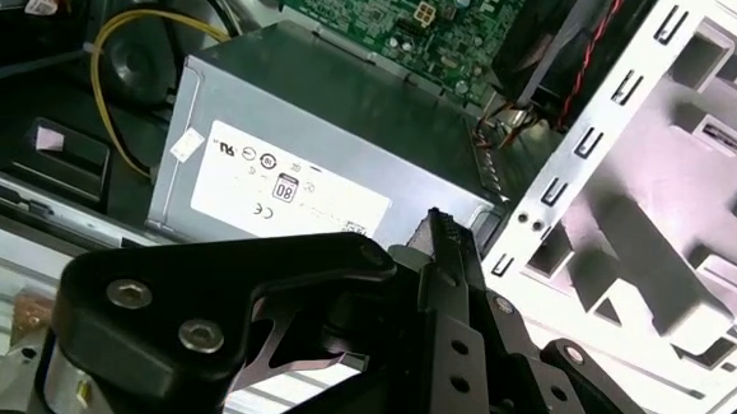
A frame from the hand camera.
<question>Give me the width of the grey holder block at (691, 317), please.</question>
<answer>Roughly 3.0 centimetres.</answer>
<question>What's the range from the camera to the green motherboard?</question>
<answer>It's roughly 30.4 centimetres from the lens.</answer>
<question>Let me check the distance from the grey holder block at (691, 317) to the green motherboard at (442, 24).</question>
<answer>It comes to 21.8 centimetres.</answer>
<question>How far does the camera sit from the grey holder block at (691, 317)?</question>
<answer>Approximately 25.4 centimetres.</answer>
